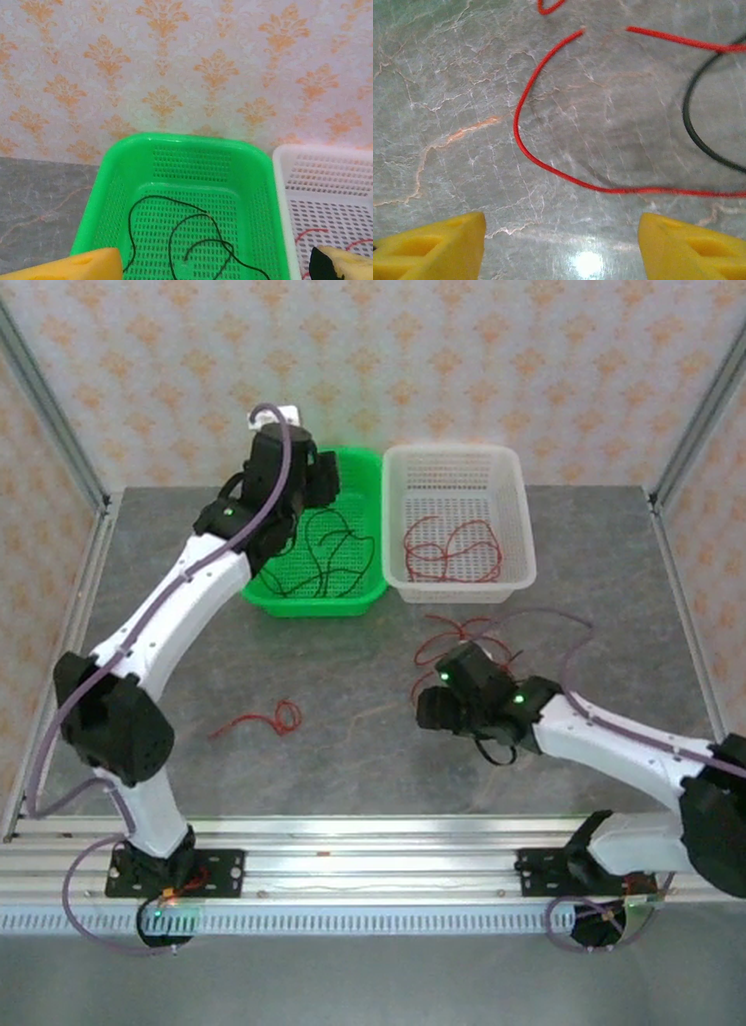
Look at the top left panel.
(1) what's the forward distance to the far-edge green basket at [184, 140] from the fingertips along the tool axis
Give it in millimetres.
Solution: 337
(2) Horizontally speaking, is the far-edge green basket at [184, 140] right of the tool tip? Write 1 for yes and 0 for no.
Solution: 0
